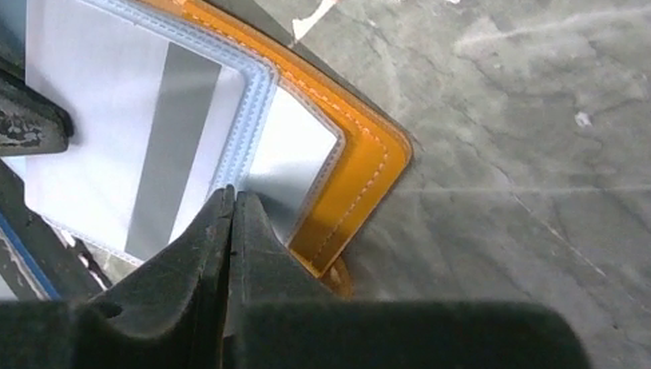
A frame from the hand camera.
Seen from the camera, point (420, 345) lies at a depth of 0.033m.
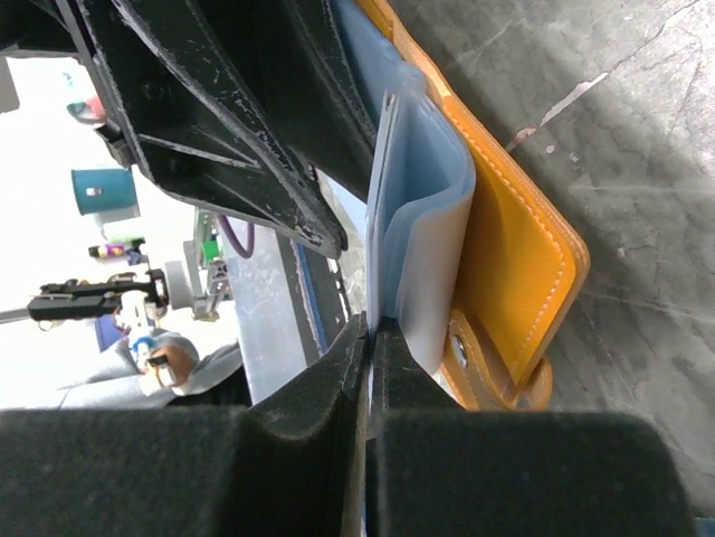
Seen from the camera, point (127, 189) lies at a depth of 2.651m.
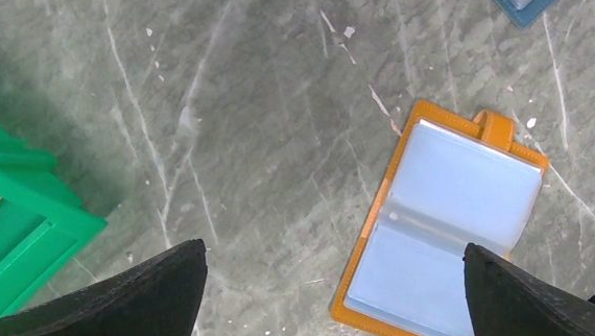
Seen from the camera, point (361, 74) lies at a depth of 0.304m.
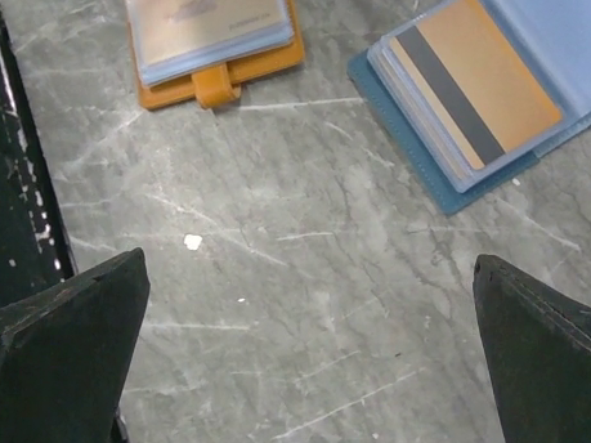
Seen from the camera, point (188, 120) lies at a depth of 0.335m.
